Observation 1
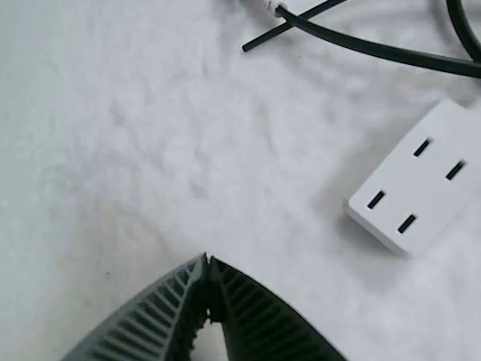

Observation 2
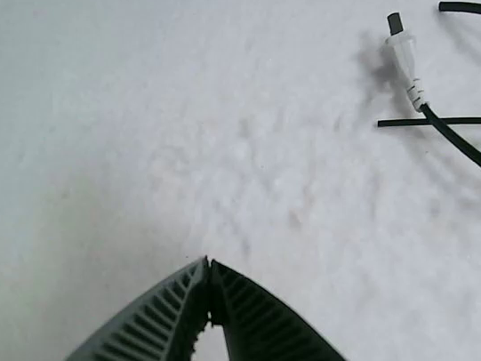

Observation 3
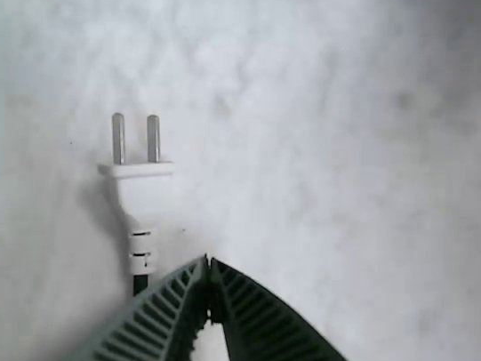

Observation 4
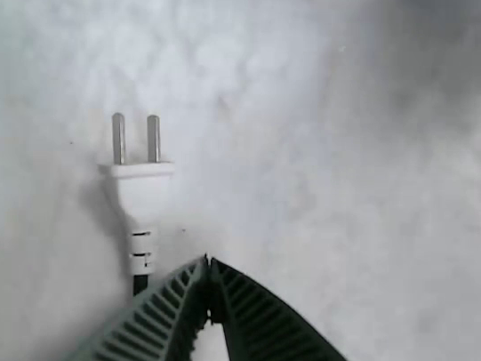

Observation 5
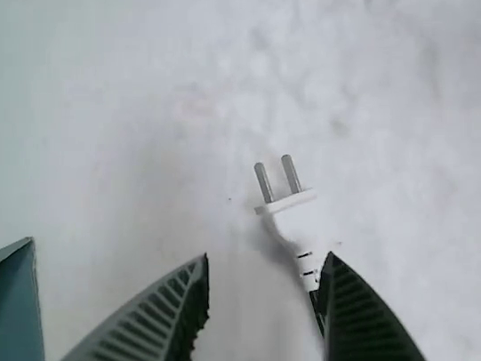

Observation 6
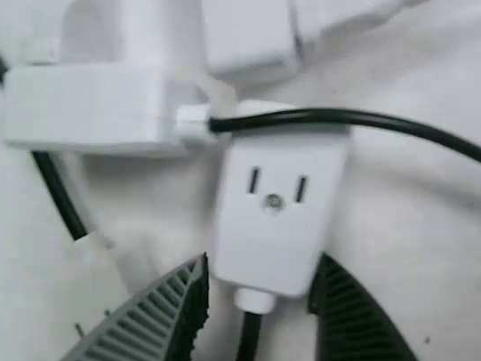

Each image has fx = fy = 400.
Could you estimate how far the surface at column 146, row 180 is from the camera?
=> I'd estimate 9.9 centimetres.
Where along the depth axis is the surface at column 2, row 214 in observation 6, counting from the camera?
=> The surface at column 2, row 214 in observation 6 sits about 10.7 centimetres away.
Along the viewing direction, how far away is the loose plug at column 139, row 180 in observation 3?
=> The camera is 11.7 centimetres from the loose plug at column 139, row 180 in observation 3.
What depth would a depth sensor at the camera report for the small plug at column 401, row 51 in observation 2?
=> I'd estimate 19.3 centimetres.
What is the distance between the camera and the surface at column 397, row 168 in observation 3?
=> The surface at column 397, row 168 in observation 3 sits about 13.3 centimetres away.
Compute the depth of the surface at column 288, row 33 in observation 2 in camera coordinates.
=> Looks like 22.0 centimetres.
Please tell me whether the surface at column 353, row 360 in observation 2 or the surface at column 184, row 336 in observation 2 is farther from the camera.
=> The surface at column 353, row 360 in observation 2, it's more distant.
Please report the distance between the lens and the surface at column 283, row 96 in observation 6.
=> It's roughly 9.0 centimetres from the lens.
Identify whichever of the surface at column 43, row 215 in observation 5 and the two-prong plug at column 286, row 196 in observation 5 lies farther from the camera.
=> The surface at column 43, row 215 in observation 5.
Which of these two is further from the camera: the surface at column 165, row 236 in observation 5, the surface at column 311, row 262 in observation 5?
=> The more distant is the surface at column 165, row 236 in observation 5.
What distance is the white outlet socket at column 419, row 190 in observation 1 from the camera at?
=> Looks like 13.0 centimetres.
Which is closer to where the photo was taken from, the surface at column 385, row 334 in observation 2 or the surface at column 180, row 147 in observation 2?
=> That would be the surface at column 385, row 334 in observation 2.
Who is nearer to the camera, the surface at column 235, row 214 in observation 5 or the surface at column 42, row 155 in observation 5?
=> Should be the surface at column 235, row 214 in observation 5.
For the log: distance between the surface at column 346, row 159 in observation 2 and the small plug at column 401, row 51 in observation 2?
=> Straight line: 5.7 centimetres.
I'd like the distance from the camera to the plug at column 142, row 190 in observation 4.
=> It's roughly 11.8 centimetres from the lens.
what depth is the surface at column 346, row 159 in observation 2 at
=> Approximately 18.9 centimetres.
